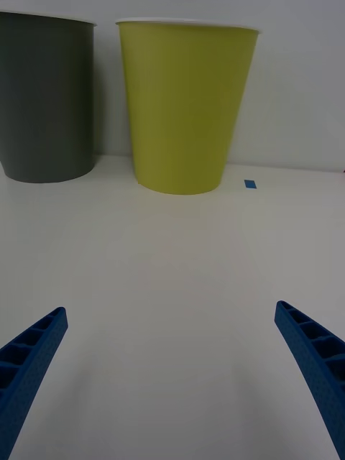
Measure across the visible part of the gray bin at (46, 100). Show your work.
Real span ≈ 22.8 cm
Edges: (47, 16), (47, 182)
Span in the image = 182 - 16 = 166 px
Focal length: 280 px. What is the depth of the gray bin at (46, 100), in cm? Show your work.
Depth = focal length * real span / span in the image = 280 * 22.8 / 166 = 38.5 cm
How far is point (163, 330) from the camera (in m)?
0.236
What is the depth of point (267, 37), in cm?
47.5
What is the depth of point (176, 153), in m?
0.417
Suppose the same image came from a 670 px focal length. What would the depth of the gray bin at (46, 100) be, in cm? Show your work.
Depth = focal length * real span / span in the image = 670 * 22.8 / 166 = 92.0 cm
